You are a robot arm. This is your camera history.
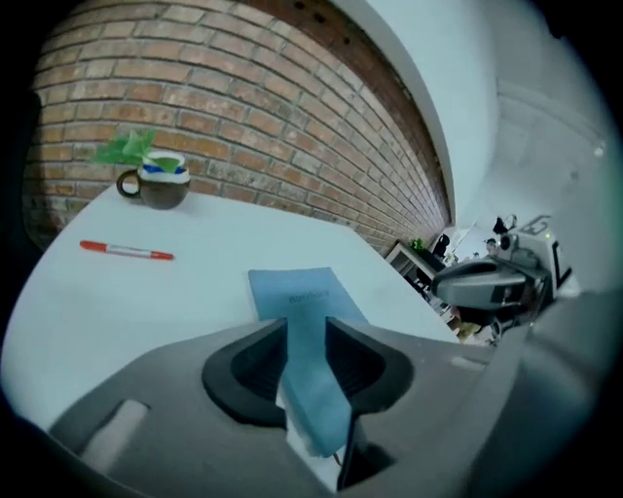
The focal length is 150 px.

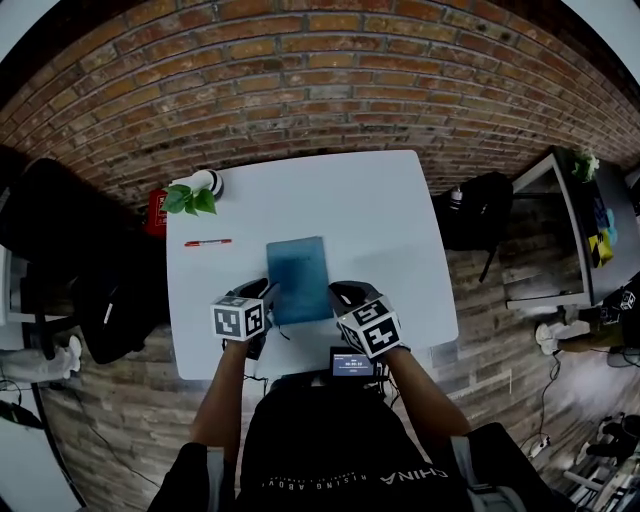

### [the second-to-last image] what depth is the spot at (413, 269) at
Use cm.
approximately 229.7 cm

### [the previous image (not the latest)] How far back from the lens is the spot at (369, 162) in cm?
approximately 59.6 cm

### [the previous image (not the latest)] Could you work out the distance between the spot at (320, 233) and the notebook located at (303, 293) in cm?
approximately 26.1 cm

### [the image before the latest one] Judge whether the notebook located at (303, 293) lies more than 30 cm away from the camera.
no

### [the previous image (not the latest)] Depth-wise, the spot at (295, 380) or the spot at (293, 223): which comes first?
the spot at (295, 380)

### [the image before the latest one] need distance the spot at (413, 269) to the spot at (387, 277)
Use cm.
approximately 253.3 cm

